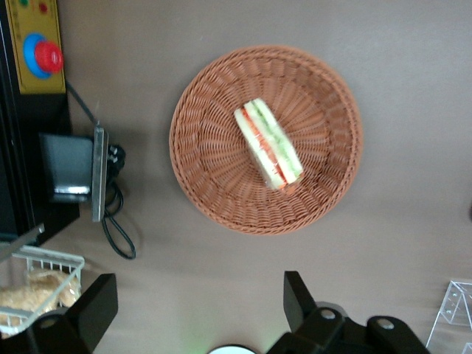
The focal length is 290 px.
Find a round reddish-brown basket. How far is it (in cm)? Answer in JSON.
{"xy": [199, 170], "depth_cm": 48.8}
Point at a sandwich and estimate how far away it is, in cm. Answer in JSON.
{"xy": [270, 144], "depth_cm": 39.9}
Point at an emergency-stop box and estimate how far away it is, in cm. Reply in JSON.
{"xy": [37, 45], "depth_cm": 38.8}
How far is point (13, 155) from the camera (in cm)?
38.4
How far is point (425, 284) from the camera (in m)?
0.561
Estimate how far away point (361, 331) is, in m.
0.104
